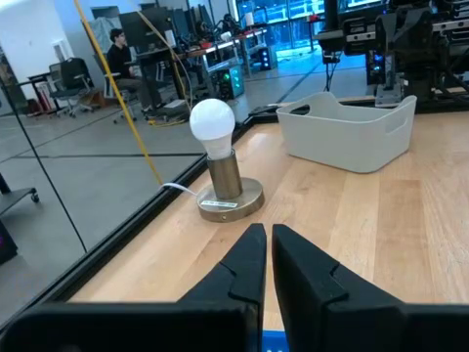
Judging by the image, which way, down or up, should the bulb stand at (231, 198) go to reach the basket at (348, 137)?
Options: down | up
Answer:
up
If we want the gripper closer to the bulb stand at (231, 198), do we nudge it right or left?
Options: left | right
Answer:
left
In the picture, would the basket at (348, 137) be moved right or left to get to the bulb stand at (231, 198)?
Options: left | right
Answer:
left
